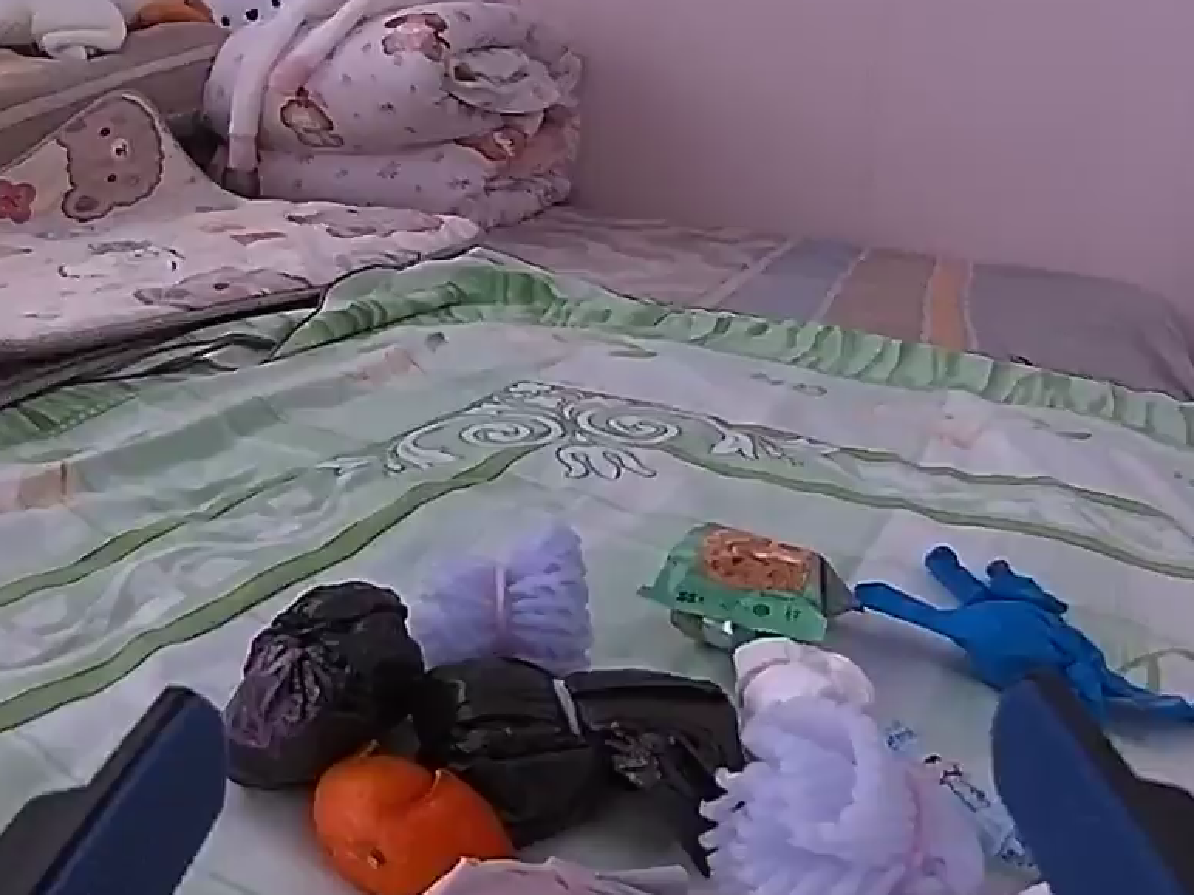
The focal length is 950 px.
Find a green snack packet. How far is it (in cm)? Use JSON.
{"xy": [743, 588], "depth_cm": 38.8}
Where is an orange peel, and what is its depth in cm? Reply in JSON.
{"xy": [404, 827], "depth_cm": 24.4}
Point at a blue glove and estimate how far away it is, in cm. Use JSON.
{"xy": [1023, 634], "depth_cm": 36.0}
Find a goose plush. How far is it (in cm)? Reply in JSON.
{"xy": [34, 23], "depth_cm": 138.9}
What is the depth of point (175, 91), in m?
1.521
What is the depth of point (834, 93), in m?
1.668
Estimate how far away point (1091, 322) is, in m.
1.168
